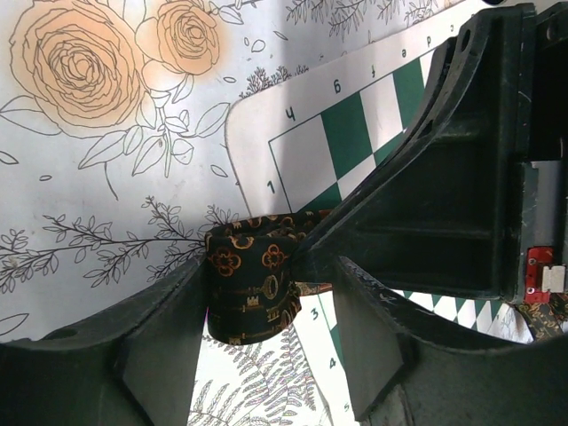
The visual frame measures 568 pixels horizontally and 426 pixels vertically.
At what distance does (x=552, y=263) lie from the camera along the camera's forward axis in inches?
5.11

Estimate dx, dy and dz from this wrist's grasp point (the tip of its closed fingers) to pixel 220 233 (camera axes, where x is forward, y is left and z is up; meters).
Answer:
(0.005, 0.019, 0.012)

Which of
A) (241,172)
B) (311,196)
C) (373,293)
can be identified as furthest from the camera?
(311,196)

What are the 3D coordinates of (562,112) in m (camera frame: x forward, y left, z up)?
(0.128, -0.091, 0.033)

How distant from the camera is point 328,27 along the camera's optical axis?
0.193 meters

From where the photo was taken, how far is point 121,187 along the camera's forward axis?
12.7 cm

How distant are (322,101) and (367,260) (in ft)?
0.276

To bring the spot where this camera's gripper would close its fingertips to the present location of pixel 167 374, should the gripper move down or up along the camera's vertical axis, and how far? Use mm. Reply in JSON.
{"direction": "down", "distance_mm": 21}

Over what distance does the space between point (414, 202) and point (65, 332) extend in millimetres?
125

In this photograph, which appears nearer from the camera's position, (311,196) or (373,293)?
(373,293)

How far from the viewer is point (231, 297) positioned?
5.47 inches

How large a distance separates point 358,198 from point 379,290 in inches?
2.20

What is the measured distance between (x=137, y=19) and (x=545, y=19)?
0.441 ft

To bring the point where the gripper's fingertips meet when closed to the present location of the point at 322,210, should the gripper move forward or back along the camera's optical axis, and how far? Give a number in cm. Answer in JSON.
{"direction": "forward", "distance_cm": 4.5}

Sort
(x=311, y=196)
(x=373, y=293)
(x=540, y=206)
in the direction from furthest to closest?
(x=311, y=196), (x=540, y=206), (x=373, y=293)

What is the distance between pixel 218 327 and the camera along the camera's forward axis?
5.61 inches

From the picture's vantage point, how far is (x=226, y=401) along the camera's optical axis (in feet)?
0.548

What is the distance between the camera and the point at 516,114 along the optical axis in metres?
0.131

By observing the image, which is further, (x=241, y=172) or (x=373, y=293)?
(x=241, y=172)

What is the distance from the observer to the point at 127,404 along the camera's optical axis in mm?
70

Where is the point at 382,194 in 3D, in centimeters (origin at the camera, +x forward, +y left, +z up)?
(15.1, -3.9, 0.7)

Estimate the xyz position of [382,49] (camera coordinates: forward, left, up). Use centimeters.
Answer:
(22.5, -5.7, 9.6)

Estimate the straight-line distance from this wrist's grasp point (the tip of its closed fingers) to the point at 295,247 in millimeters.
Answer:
17

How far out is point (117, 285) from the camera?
12.9 cm

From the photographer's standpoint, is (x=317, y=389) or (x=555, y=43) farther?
(x=317, y=389)

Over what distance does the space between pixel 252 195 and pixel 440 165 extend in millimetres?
76

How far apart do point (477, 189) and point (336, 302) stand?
68mm
